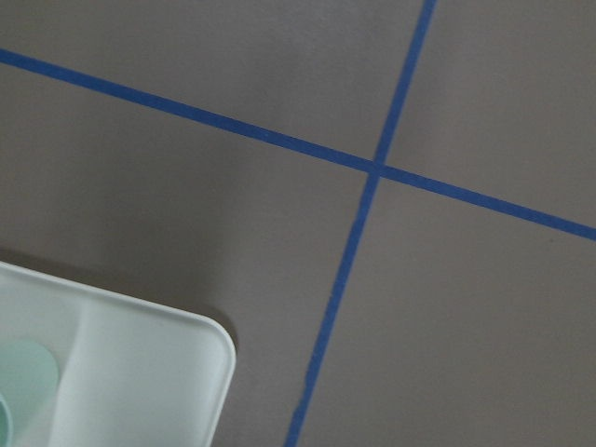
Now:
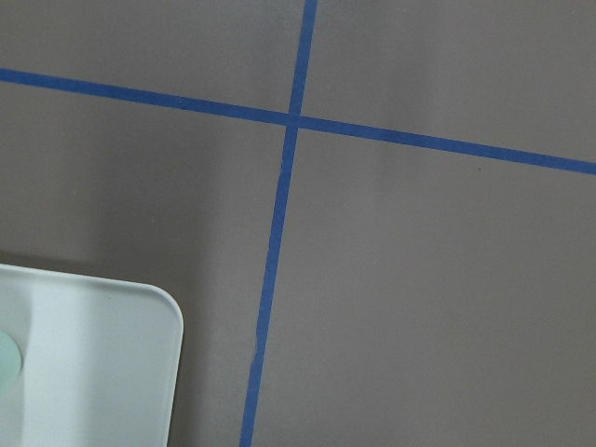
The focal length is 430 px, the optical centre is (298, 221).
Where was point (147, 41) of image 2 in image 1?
[240, 64]
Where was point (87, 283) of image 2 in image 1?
[140, 307]
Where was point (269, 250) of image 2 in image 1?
[332, 295]
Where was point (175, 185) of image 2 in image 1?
[246, 217]
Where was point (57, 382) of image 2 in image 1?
[92, 405]
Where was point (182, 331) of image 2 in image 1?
[234, 367]
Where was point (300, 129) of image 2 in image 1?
[382, 178]
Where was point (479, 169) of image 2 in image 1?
[551, 241]
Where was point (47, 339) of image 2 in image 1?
[90, 359]
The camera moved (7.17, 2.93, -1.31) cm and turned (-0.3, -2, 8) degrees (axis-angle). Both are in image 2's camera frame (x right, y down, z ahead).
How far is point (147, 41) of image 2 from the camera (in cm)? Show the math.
Same point in image 1: (240, 64)
Lens distortion: small
Corrected for the turn = (240, 64) rotated by (0.3, 2, -8) degrees = (234, 71)
Parallax in x = 234 - 147 = 87 px
Pixels from centre = 234 - 298 = -64 px
Depth = (focal length × move right - pixels from centre × move ahead) / parallax = (430 × 7.17 - (-64) × (-1.31)) / 87 = (3083.1 - 83.84) / 87 = 2999.26 / 87 = 34.5 cm
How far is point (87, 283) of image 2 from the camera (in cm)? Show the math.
Same point in image 1: (140, 307)
Lens distortion: small
Corrected for the turn = (140, 307) rotated by (0.3, 2, -8) degrees = (170, 324)
Parallax in x = 170 - 87 = 83 px
Pixels from centre = 170 - 298 = -128 px
Depth = (focal length × move right - pixels from centre × move ahead) / parallax = (430 × 7.17 - (-128) × (-1.31)) / 83 = (3083.1 - 167.68) / 83 = 2915.42 / 83 = 35.1 cm
